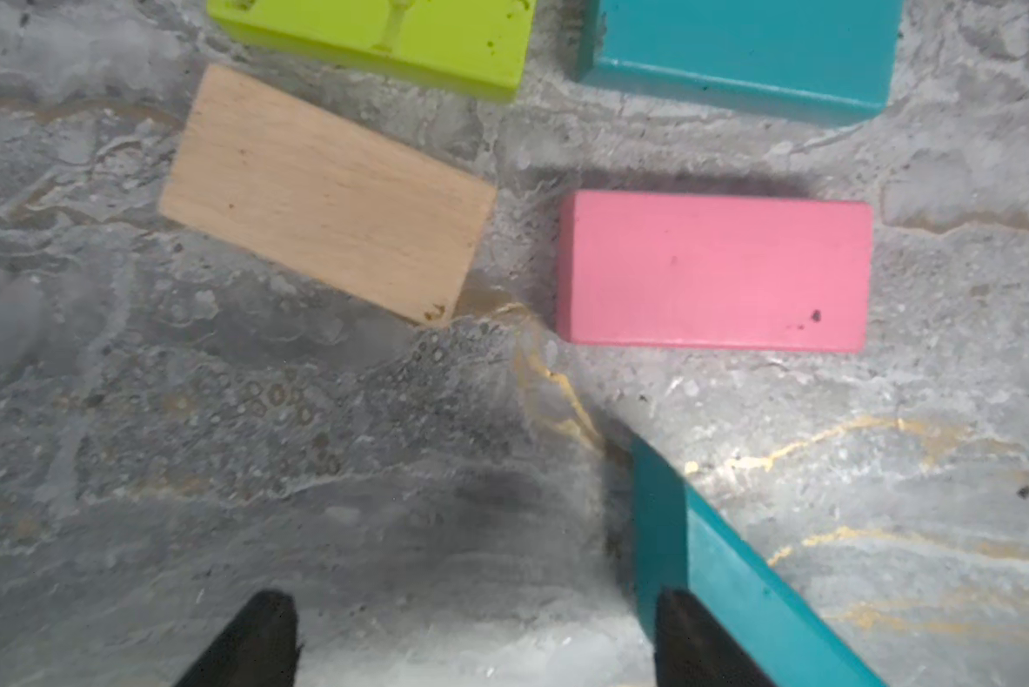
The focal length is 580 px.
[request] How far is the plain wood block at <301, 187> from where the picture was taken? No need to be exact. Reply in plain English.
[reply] Roughly 11 cm.
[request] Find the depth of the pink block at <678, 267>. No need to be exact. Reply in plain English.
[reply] About 12 cm from the camera.
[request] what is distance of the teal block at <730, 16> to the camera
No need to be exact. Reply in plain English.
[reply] Roughly 11 cm.
